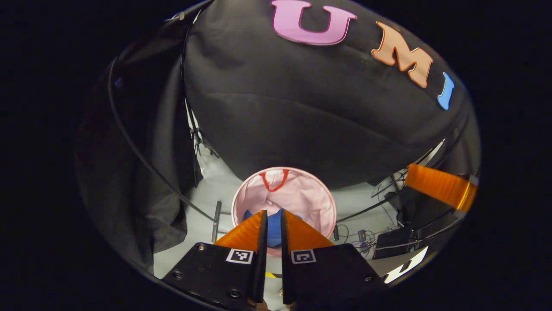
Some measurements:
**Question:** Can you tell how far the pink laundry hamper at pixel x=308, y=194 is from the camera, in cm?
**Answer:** 50.5

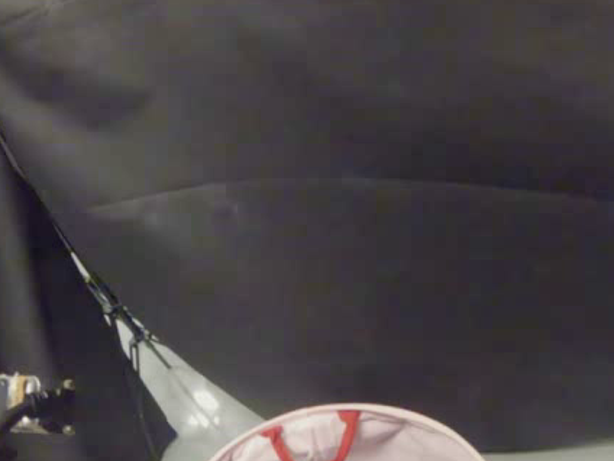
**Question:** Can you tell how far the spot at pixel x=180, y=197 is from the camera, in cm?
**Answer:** 57.0

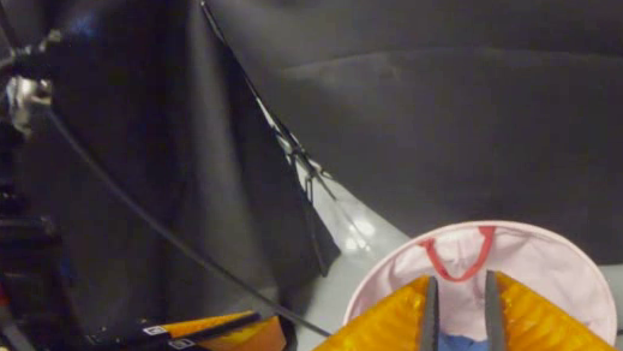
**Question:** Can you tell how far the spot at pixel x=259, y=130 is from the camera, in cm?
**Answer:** 82.7

